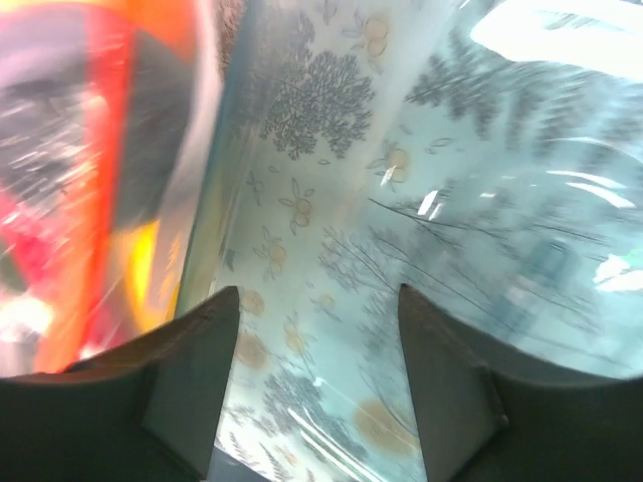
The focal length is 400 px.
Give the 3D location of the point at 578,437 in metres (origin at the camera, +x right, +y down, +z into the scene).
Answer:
(0.033, 0.025, 0.051)

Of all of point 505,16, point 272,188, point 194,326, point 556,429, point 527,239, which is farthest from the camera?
point 272,188

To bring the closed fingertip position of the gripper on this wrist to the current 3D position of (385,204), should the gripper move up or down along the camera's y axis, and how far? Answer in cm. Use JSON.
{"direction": "up", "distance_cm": 4.0}

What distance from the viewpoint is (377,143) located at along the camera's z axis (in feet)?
0.638

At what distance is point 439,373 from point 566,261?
0.110 metres

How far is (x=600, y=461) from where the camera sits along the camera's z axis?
4.7 cm

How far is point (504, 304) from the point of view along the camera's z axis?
0.621 feet

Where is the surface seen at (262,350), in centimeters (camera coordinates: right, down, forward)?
(-4.1, 7.3, 27.3)

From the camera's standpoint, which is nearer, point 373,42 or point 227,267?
point 373,42

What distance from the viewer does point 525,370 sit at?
0.074 meters

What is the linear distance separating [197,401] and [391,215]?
134mm

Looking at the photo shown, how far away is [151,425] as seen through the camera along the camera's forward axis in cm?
7.4

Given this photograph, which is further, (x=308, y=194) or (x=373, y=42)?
(x=308, y=194)

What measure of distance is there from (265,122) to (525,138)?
131 mm

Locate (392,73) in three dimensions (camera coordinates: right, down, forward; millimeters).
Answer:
(33, -79, 182)

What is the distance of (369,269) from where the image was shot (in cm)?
21.7

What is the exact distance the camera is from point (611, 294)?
0.549 feet

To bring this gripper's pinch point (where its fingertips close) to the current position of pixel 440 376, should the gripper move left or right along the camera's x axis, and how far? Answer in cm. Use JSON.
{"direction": "right", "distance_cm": 3.1}

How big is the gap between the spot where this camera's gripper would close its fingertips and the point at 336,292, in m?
0.083

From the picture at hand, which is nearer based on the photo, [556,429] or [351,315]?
[556,429]

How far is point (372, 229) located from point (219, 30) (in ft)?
0.451

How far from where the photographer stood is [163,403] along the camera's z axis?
0.263 ft

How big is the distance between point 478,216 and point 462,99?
53mm

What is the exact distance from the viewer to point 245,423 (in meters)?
0.305

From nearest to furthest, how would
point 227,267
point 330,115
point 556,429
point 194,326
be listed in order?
1. point 556,429
2. point 194,326
3. point 330,115
4. point 227,267

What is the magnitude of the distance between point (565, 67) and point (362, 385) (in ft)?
0.633

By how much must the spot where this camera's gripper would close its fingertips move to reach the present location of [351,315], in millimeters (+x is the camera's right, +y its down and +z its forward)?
(19, 22, 82)
